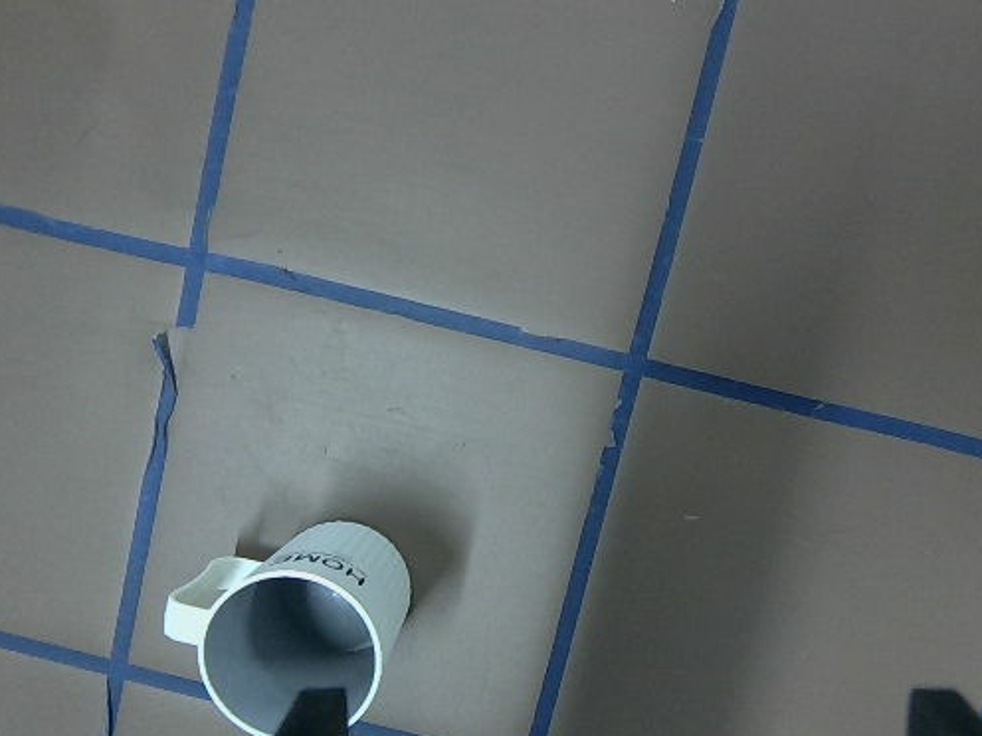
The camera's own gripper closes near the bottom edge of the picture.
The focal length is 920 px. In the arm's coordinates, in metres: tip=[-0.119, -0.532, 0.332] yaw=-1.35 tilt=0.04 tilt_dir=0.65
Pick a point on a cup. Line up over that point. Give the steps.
Cup: at (292, 622)
Where the gripper would land: (587, 439)
Gap right in the image ≈ -0.167 m
Gap up in the image ≈ -0.100 m
Image right, in the arm's axes = (cos(yaw), sin(yaw)) = (cos(-1.35), sin(-1.35)) = (0.219, -0.976)
Image up, in the arm's axes = (-sin(yaw), cos(yaw)) = (0.976, 0.219)
Move = gap right × image right + gap up × image up = -0.167 × (0.219, -0.976) + (-0.100) × (0.976, 0.219) = (-0.134, 0.141) m
New position = tip + move = (-0.119, -0.532) + (-0.134, 0.141) = (-0.253, -0.391) m
Distance to move = √((-0.134)² + 0.141²) = 0.195 m
Lined up before the move (within 0.02 m)? 0.195 ≥ 0.02, so no
